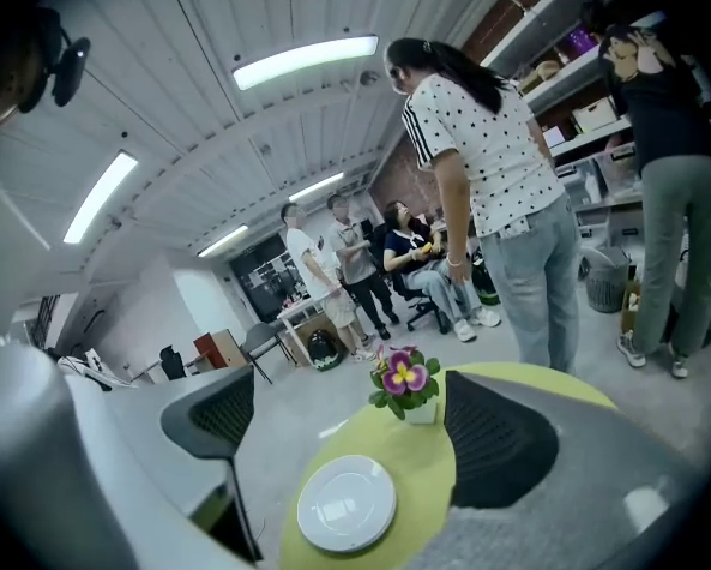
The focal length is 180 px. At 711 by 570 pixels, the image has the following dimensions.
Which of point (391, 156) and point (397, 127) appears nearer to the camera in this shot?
point (397, 127)

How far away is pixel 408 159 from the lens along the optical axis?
9.752 feet

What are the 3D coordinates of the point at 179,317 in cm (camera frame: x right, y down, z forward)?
(-310.9, 58.2, 240.3)

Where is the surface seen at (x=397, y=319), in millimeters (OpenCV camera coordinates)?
(495, 408, 2099)

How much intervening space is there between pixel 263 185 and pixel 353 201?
265.6 centimetres

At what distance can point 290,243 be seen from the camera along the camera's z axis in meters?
1.463

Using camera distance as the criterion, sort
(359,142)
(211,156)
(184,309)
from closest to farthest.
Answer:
(211,156) < (184,309) < (359,142)

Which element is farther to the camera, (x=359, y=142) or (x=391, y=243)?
(x=359, y=142)

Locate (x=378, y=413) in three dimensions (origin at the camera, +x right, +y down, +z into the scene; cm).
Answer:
(4.8, 25.7, 32.1)

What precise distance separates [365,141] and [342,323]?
349.0cm

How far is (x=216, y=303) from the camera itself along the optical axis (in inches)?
130.79

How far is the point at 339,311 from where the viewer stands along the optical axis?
159.2 centimetres

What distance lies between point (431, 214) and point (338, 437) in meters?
3.676

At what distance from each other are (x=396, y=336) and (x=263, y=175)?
3.120m

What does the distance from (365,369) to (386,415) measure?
4.425 feet

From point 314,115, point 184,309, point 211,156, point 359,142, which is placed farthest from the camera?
point 359,142

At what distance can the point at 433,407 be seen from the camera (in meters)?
0.239

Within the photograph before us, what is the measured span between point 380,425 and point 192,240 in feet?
14.434

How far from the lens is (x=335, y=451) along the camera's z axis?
268mm

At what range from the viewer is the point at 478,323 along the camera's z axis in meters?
1.302

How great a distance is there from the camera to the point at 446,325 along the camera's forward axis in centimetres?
149.0

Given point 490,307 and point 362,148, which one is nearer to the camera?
point 490,307

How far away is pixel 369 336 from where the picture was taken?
207.6cm
